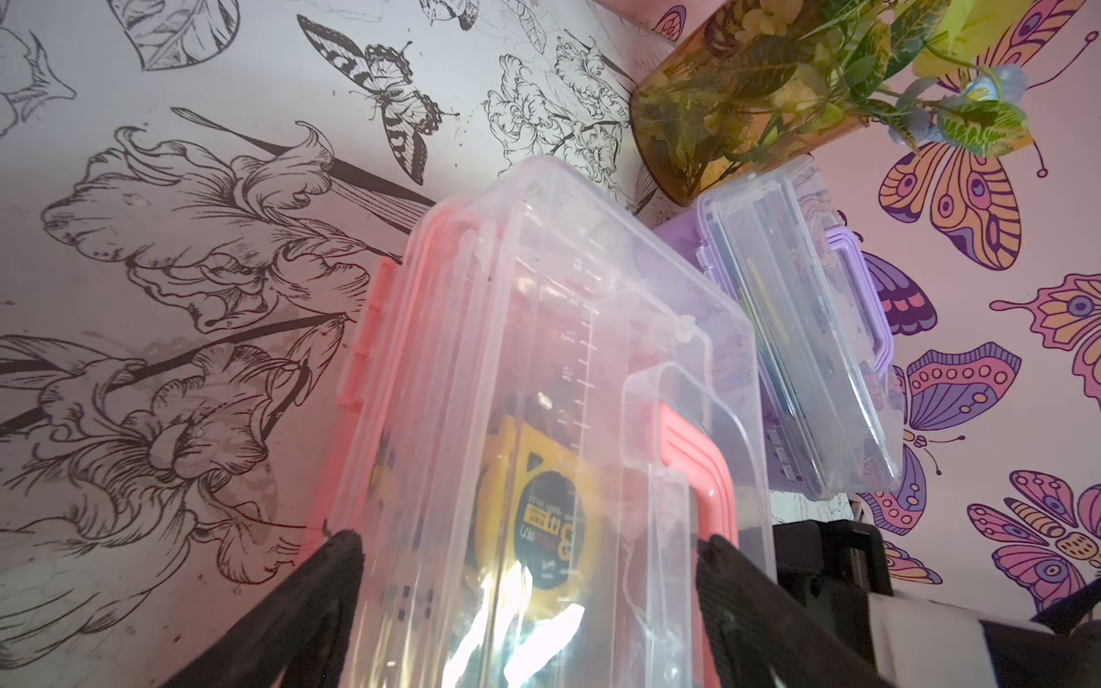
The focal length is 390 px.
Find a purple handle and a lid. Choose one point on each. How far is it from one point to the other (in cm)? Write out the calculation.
Purple handle: pixel (843, 242), depth: about 32.8 cm
Lid: pixel (777, 254), depth: about 29.9 cm
Difference in the image plane: about 7.6 cm
Depth difference = 32.8 - 29.9 = 2.9 cm
Total distance = sqrt(difference in the image plane^2 + depth difference^2) = sqrt(7.6^2 + 2.9^2) = 8.1 cm
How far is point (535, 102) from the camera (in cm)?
31.6
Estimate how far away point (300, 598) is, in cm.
7.2
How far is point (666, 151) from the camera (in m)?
0.41
